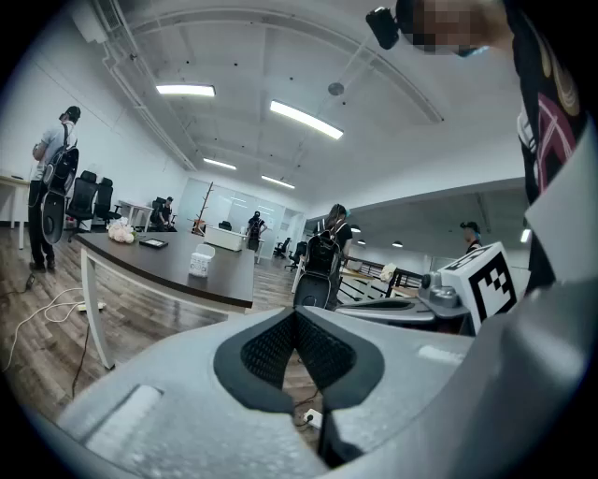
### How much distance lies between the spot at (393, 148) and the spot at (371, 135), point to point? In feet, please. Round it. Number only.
2

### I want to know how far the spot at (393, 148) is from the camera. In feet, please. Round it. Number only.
8

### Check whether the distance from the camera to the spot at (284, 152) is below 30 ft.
Yep

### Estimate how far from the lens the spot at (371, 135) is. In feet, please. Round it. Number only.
8

